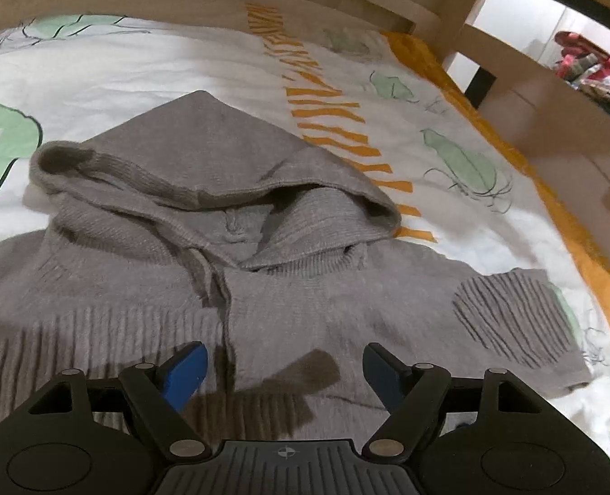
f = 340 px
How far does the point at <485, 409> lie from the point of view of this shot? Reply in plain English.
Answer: The scene depth at the point at <485, 409> is 6.8 cm.
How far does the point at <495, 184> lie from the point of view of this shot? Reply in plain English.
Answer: The scene depth at the point at <495, 184> is 47.0 cm.
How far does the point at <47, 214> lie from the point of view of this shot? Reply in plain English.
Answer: The scene depth at the point at <47, 214> is 18.3 cm.
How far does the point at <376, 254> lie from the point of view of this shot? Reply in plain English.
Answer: The scene depth at the point at <376, 254> is 25.2 cm.
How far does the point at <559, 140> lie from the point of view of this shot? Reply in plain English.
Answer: The scene depth at the point at <559, 140> is 60.5 cm.
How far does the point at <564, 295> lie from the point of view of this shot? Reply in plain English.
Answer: The scene depth at the point at <564, 295> is 35.6 cm.
